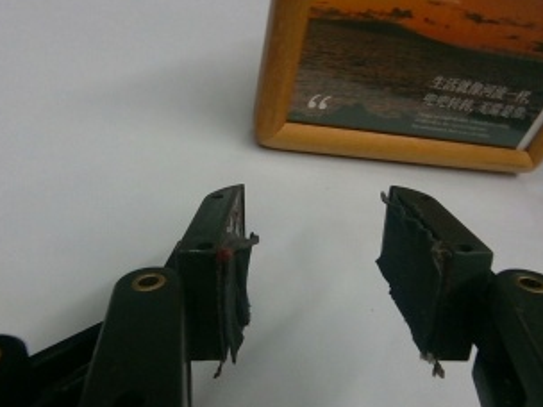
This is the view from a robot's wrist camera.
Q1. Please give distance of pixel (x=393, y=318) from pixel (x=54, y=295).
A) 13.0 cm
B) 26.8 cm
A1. A

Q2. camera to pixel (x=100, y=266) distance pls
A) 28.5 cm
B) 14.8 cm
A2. B

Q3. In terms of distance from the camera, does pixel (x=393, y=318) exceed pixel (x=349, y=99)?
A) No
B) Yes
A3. A

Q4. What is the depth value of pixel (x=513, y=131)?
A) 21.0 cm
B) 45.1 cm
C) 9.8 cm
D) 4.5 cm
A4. A

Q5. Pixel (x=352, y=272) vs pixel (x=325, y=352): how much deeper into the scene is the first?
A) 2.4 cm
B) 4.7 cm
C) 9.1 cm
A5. A

